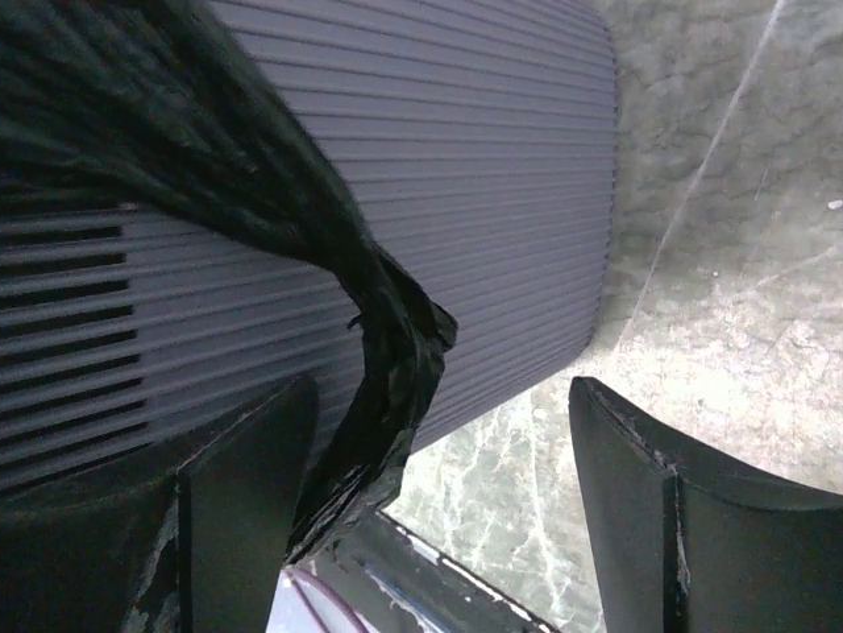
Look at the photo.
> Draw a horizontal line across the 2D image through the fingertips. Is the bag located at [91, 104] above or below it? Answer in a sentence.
In the 2D image, the bag located at [91, 104] is above the fingertips.
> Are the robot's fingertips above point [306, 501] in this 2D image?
Yes.
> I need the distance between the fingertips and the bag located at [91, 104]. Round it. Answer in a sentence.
It's 10 centimeters.
